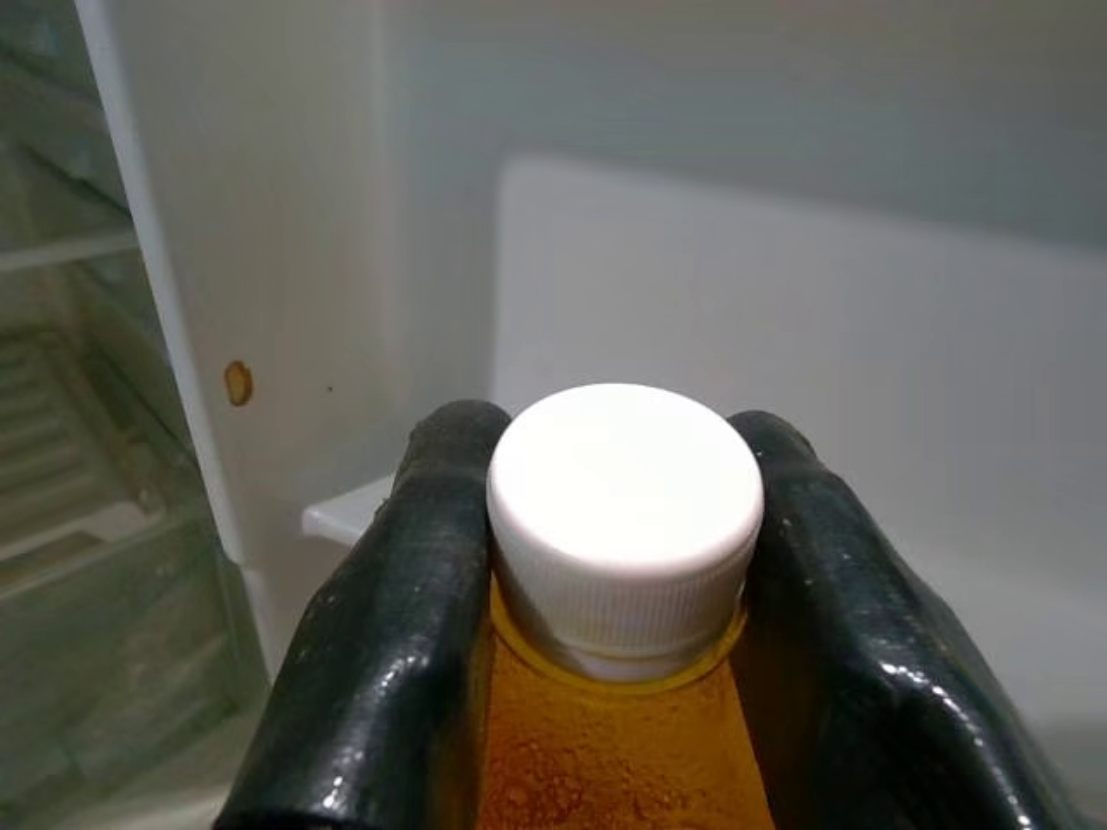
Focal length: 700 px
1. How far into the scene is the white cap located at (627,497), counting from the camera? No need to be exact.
about 0.07 meters
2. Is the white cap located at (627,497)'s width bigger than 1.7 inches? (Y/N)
N
